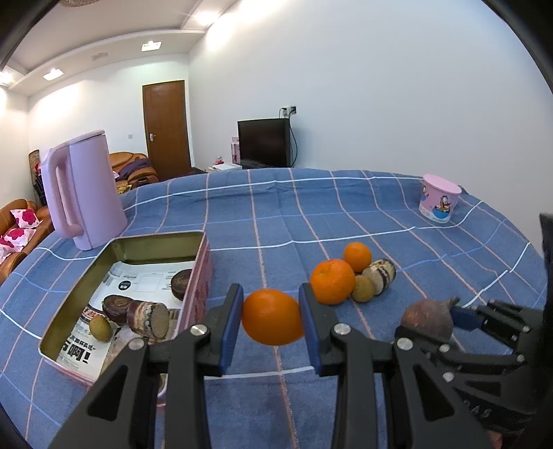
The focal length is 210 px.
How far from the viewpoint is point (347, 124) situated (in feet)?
3.90

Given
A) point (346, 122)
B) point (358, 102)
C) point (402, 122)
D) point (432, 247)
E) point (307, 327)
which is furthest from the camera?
point (346, 122)

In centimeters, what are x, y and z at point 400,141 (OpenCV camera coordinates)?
(73.3, -53.6, 94.0)

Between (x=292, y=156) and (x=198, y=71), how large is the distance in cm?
283.4

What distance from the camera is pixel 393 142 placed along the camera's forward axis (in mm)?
978

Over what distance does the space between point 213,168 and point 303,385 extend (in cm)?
235.1

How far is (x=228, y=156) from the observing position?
272.1 cm

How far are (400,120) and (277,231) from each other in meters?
1.11

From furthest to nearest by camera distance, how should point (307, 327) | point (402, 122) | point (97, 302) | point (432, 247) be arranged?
point (402, 122)
point (432, 247)
point (97, 302)
point (307, 327)

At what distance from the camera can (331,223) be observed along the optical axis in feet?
1.16

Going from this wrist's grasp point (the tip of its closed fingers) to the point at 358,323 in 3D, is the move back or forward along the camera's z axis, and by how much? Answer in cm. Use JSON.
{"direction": "forward", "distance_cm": 4.7}

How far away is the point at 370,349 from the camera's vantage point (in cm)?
6.3

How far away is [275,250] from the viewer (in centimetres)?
28.8

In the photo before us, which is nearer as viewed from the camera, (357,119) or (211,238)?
(211,238)

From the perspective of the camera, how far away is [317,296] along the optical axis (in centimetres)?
19.4

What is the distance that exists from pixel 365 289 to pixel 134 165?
143.58 inches

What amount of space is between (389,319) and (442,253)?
0.18 m

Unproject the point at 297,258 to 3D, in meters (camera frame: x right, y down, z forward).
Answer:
(0.035, 0.028, 0.271)

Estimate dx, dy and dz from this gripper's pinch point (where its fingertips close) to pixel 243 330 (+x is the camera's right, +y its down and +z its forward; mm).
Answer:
(-24, 51, 47)

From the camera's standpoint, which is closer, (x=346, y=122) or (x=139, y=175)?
(x=346, y=122)

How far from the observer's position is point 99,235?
1.001ft

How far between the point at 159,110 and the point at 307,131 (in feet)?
11.05

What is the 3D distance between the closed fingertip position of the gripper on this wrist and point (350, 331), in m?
0.07

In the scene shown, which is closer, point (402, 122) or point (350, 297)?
point (350, 297)

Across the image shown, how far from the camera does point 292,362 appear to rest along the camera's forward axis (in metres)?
0.15

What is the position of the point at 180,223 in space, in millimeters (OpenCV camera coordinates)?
(-168, -24, 369)

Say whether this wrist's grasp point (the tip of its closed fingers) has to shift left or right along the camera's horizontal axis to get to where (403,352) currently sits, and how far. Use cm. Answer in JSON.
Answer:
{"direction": "right", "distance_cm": 5.0}
